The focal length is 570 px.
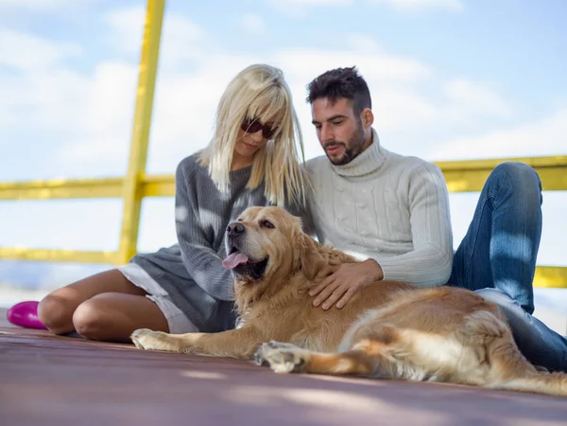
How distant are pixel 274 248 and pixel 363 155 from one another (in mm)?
762

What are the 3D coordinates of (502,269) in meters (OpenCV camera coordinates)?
(0.87, 0.22, 2.28)

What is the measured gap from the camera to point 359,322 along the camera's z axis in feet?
7.00

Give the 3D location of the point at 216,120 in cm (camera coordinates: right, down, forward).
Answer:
(-35, -49, 304)

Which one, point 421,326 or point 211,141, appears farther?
point 211,141

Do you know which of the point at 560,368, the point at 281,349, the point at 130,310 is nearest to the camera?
the point at 281,349

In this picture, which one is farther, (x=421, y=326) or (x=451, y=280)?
(x=451, y=280)

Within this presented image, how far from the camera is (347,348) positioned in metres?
2.04

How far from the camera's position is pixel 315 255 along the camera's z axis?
8.11 ft

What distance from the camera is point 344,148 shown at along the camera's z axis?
9.46ft

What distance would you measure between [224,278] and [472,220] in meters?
1.17

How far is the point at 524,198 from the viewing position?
228 cm

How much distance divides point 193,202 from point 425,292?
1.37 m

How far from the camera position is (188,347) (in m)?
2.25

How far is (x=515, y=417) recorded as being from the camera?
1.09m

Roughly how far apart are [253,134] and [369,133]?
2.03ft

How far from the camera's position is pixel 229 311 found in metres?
2.93

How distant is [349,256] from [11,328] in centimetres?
175

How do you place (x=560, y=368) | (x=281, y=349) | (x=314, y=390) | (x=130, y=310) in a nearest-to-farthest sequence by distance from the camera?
(x=314, y=390) → (x=281, y=349) → (x=560, y=368) → (x=130, y=310)

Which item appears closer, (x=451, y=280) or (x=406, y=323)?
(x=406, y=323)

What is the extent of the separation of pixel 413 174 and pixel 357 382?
1486 mm

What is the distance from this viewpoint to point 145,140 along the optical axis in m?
4.79

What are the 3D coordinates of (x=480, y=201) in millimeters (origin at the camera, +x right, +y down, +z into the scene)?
(862, -52, 2508)
